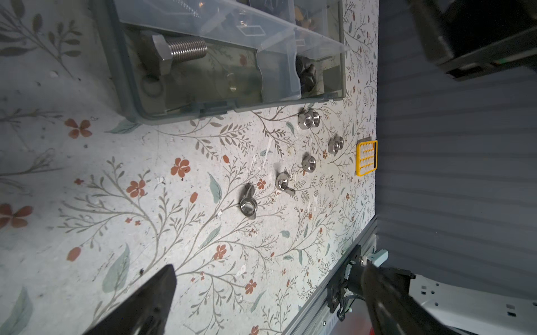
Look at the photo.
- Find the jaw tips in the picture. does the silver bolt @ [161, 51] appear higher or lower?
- higher
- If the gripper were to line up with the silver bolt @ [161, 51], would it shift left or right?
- left
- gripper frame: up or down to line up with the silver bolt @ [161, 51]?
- up
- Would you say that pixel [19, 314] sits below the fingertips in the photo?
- yes
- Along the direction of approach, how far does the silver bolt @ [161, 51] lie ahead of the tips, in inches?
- about 3.4 inches
